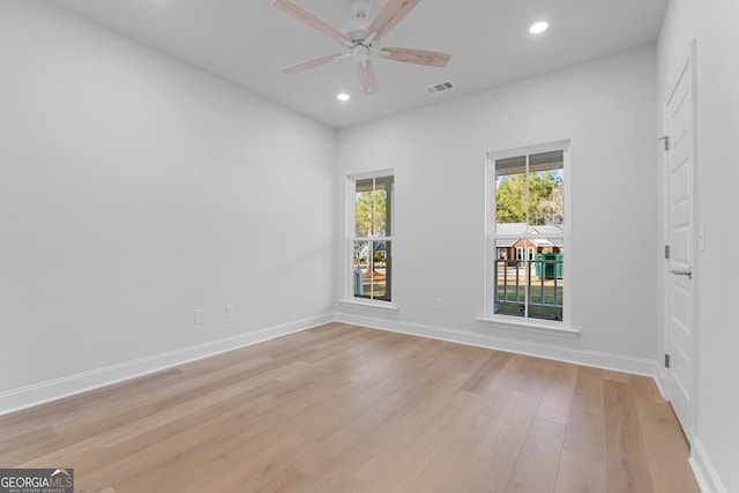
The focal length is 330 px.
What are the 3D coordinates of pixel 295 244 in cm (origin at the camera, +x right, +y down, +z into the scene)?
(-99, -3, 443)

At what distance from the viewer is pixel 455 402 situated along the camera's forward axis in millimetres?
2408

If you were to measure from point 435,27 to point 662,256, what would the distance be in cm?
260

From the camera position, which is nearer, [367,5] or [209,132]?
[367,5]

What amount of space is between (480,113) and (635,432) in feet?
10.6

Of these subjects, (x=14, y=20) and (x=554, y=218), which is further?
(x=554, y=218)

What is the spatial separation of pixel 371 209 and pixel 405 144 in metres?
1.06

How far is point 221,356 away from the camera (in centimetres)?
343

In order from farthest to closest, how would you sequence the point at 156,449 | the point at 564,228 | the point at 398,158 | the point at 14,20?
the point at 398,158 → the point at 564,228 → the point at 14,20 → the point at 156,449

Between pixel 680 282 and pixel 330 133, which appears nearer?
pixel 680 282

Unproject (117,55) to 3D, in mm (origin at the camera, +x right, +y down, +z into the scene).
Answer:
(-2117, -1598, 2785)

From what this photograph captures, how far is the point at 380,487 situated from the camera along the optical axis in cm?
154

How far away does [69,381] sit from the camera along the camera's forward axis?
8.25 ft

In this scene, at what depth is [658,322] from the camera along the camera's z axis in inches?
109

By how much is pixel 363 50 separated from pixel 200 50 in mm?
1725

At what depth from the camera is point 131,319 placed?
9.38 ft

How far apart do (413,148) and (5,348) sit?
4176 mm

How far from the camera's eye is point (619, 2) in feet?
7.92

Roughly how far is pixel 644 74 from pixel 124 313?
499 cm

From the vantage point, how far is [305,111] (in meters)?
4.41

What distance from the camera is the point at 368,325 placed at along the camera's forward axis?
15.3 ft

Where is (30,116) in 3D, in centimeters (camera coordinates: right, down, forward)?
(-241, -93, 236)

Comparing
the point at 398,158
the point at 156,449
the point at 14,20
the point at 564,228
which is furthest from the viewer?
the point at 398,158
